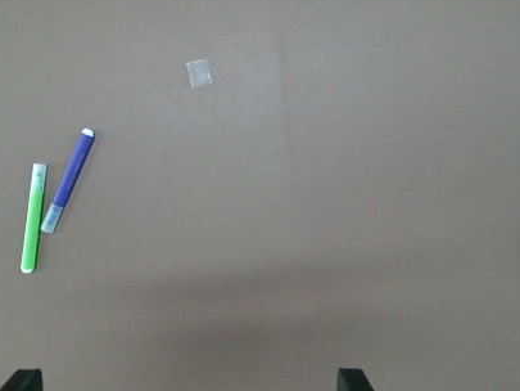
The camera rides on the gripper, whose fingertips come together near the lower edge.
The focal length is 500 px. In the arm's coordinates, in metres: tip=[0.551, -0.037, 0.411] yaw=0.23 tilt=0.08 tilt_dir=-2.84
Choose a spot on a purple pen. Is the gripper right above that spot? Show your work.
Purple pen: at (69, 180)
Where the gripper would land: (241, 213)
Gap right in the image ≈ -0.197 m
Gap up in the image ≈ 0.040 m
Image right, in the arm's axes = (cos(yaw), sin(yaw)) = (cos(0.23), sin(0.23)) = (0.974, 0.228)
Image up, in the arm's axes = (-sin(yaw), cos(yaw)) = (-0.228, 0.974)
Move = gap right · image right + gap up · image up = -0.197 · (0.974, 0.228) + 0.040 · (-0.228, 0.974) = (-0.201, -0.006) m
New position = tip + move = (0.551, -0.037) + (-0.201, -0.006) = (0.350, -0.043) m
Distance to move = √((-0.201)² + (-0.006)²) = 0.201 m
Lined up (within 0.02 m)? 0.201 ≥ 0.02, so no
